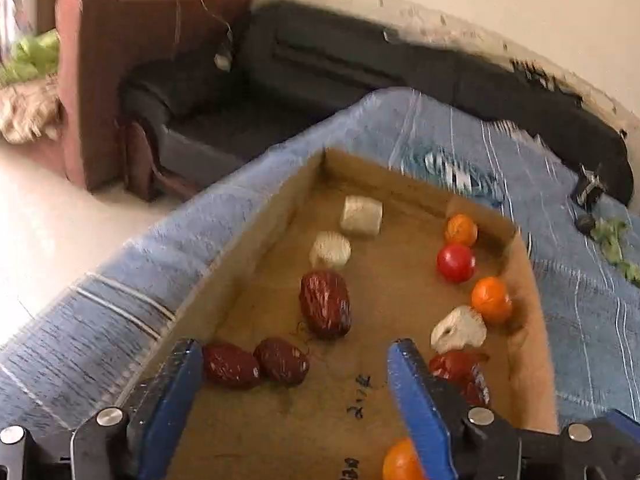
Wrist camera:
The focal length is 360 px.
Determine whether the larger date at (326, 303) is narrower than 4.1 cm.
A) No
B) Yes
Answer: B)
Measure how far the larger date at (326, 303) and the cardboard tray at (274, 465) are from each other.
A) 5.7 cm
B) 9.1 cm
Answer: B)
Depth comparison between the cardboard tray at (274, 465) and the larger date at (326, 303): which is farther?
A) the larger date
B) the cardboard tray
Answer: A)
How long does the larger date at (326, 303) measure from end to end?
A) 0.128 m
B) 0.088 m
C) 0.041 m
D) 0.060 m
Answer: C)
